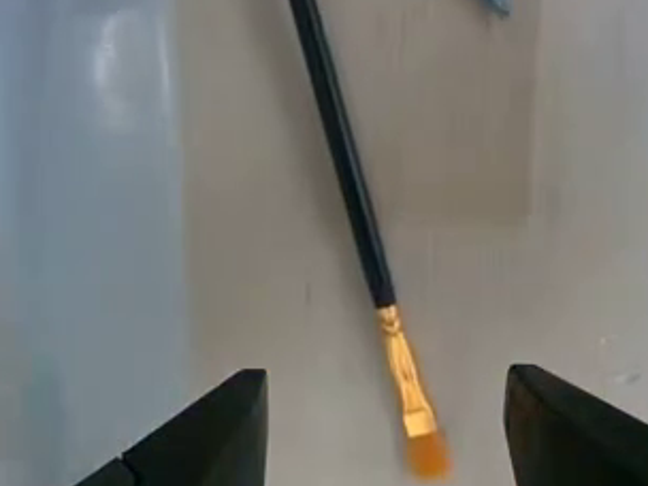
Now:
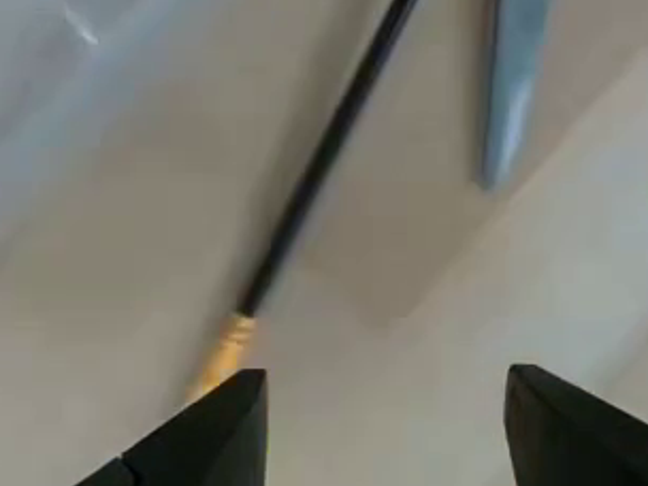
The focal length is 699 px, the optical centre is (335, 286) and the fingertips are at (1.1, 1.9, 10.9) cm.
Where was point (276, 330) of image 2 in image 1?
[423, 295]
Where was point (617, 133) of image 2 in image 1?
out of view
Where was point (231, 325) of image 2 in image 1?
[380, 319]
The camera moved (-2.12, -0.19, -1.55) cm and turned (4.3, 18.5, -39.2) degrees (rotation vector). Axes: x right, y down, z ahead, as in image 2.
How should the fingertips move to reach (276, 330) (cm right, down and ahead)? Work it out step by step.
Same point in image 1: (423, 295)
Lens distortion: small
With the camera's turn undone = (423, 295) rotated by (-4.3, -18.5, 39.2) degrees = (168, 323)
Parallax in x = 168 - 276 = -108 px
Pixels from centre = 168 - 335 = -167 px
Depth = (focal length * move right - pixels from centre * move ahead) / parallax = (699 * (-2.12) - (-167) * (-1.55)) / (-108) = (-1481.88 - 258.85) / (-108) = -1740.73 / (-108) = 16.1 cm
Right of the camera = (x - centre x) * depth / focal length = (276 - 335) * 16.1 / 699 = -1.4 cm
Down from the camera = (y - centre y) * depth / focal length = (330 - 286) * 16.1 / 699 = 1.0 cm
From the fingertips = (right, down, depth) - fingertips = (-1.4, 1.0, 16.1) - (1.1, 1.9, 10.9) = (-2.5, -0.9, 5.2) cm
Would closing now pinch that exact spot? no
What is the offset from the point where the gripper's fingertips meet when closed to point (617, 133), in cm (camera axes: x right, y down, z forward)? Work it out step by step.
Same point in image 1: out of view, so can't triangulate
Depth ≈ 16.5 cm
Right of the camera = (x - centre x) * depth / focal length = (617 - 335) * 16.5 / 699 = 6.7 cm
Down from the camera = (y - centre y) * depth / focal length = (133 - 286) * 16.5 / 699 = -3.6 cm
From the fingertips = (right, down, depth) - fingertips = (6.7, -3.6, 16.5) - (1.1, 1.9, 10.9) = (5.6, -5.5, 5.6) cm
Would closing now pinch that exact spot? no
